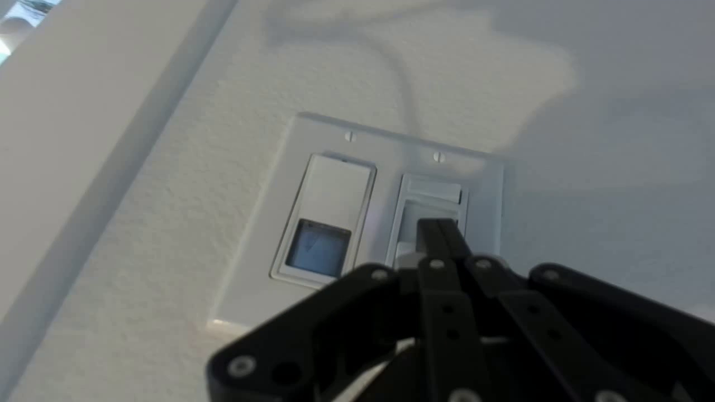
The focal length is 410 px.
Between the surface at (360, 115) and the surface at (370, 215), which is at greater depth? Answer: The surface at (360, 115)
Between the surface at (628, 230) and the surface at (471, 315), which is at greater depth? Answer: The surface at (628, 230)
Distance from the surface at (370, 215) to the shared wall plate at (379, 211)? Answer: 5 mm
